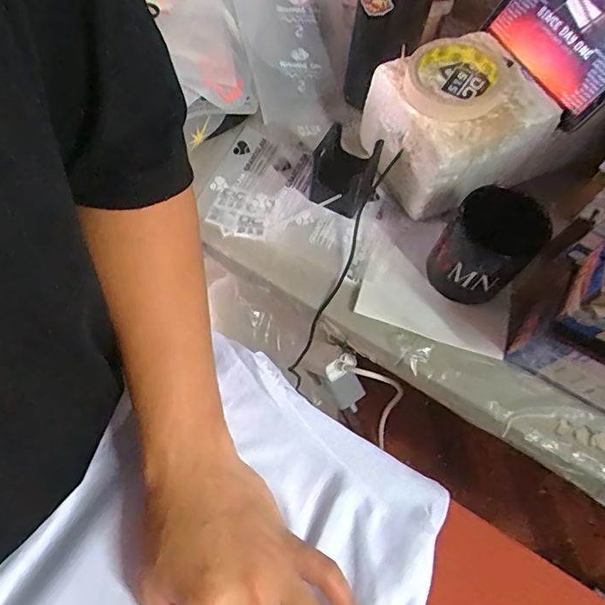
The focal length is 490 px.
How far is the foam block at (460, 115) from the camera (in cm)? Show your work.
Endpoints: (385, 186), (556, 103)
Real span: about 21.1 cm
Apparent span = sqrt((556 - 385)^2 + (186 - 103)^2) = 190 px
Depth = focal length * real span / apparent span = 490 * 21.1 / 190 = 54.4 cm
